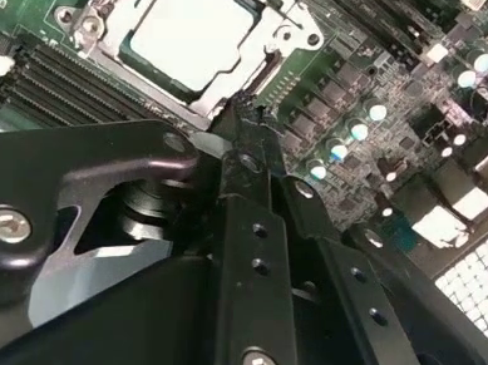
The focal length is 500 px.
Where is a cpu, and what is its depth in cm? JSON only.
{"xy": [190, 23], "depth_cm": 20.9}
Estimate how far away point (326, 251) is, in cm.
9.6
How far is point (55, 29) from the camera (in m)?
0.219
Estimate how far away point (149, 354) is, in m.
0.066
